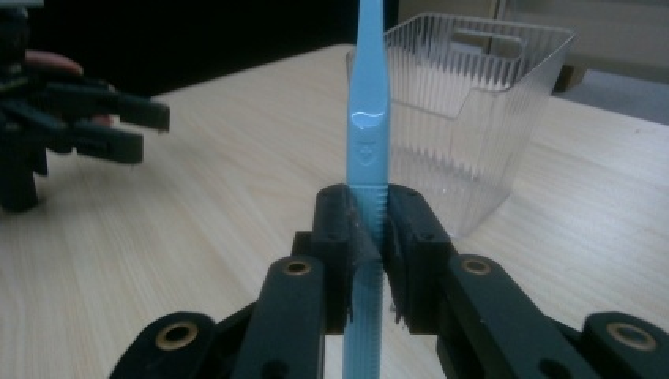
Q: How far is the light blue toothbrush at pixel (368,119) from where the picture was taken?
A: 0.078 m.
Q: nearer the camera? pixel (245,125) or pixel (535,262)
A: Pixel (535,262) is the nearer one.
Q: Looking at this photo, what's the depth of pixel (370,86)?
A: Around 0.079 m.
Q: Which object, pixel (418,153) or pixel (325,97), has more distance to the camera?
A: My answer is pixel (325,97).
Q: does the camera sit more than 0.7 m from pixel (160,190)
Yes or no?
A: no
